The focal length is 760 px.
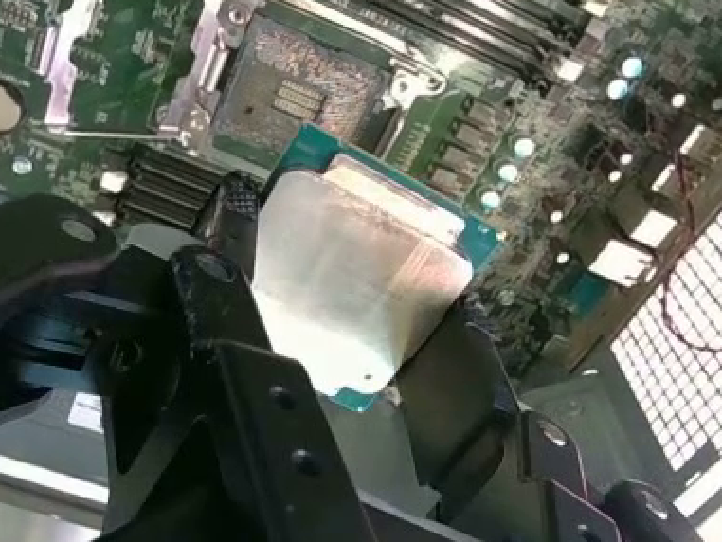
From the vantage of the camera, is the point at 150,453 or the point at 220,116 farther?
the point at 220,116

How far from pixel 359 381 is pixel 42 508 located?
12.5cm

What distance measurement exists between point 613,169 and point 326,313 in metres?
0.22

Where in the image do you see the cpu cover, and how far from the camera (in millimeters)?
[124,55], 296 millimeters

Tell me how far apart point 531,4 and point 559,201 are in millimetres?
85

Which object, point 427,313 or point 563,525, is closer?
point 563,525

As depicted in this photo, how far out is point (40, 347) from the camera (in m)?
0.10

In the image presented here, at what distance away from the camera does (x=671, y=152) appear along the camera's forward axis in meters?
0.32

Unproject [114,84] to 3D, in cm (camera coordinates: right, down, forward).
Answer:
(-10.0, -7.6, 30.1)

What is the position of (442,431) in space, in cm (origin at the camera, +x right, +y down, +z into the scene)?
(1.4, 2.9, 13.4)

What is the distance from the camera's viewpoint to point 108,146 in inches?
12.39

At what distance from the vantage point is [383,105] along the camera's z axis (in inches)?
12.19

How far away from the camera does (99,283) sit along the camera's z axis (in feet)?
0.33

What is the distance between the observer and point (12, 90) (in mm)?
297

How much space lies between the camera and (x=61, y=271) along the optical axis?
0.299ft

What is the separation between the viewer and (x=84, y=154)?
316 millimetres

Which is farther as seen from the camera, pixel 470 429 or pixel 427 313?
pixel 427 313
